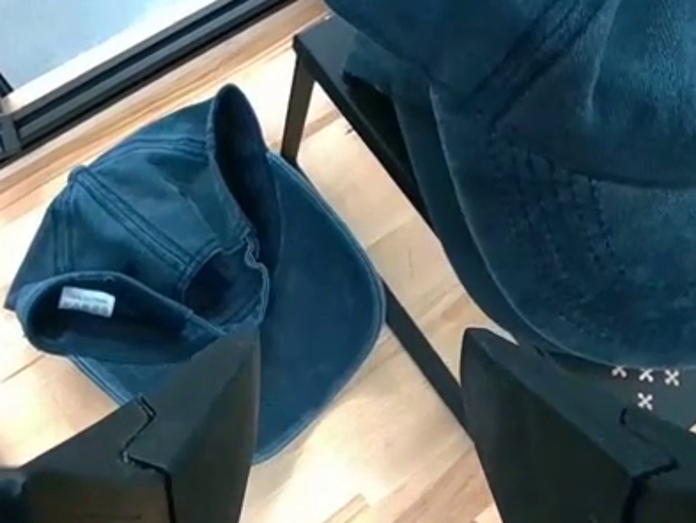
the upturned blue cap seen at column 202, row 300 distance from lens = 34.8cm
range delta point column 324, row 38 minus point column 486, row 165 = 6.6cm
point column 443, row 472 camera depth = 36.7cm
point-to-point distance the upturned blue cap seen at column 202, row 300–point column 346, row 456 = 13.2cm
est. distance point column 443, row 472 to point column 211, row 288 = 18.7cm
nearest pick (point column 218, row 163, point column 103, row 371) = point column 103, row 371
distance from point column 218, row 163 to point column 324, row 38 = 12.1cm
sensor-to-point column 211, row 288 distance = 35.1cm
